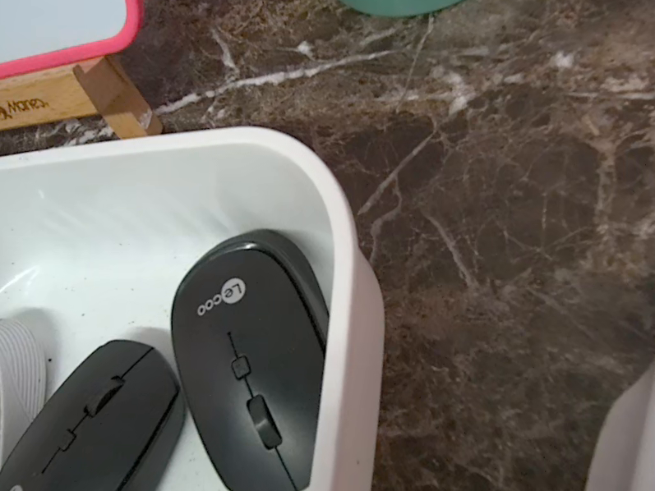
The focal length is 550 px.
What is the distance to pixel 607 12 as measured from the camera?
221 millimetres

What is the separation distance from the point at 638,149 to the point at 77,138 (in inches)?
11.50

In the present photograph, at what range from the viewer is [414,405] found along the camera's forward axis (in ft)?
0.643

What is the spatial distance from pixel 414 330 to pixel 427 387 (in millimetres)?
21

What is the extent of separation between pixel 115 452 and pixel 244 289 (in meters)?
0.076

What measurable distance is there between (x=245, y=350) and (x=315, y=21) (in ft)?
0.554

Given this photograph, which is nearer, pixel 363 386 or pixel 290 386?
pixel 363 386

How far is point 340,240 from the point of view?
0.506 ft

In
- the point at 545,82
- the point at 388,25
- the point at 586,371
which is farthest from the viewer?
the point at 388,25

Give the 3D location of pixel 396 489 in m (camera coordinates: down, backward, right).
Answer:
(0.080, -0.188, 0.025)

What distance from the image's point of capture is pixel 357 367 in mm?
155

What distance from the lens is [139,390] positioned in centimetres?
22.1

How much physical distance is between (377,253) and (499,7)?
0.116m

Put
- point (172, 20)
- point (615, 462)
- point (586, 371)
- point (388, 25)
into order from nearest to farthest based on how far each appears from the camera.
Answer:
1. point (615, 462)
2. point (586, 371)
3. point (388, 25)
4. point (172, 20)

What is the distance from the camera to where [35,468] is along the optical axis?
0.213 meters

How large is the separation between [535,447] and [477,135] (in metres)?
0.116

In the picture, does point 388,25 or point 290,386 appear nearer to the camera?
point 290,386

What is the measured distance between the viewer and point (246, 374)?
194mm

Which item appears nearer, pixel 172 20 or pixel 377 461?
pixel 377 461

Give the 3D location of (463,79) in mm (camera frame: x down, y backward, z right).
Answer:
(-66, -238, 59)

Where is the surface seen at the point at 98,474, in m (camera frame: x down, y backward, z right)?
(0.080, -0.206, -0.084)

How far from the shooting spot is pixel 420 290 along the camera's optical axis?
212 millimetres

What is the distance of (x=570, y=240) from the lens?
195 mm
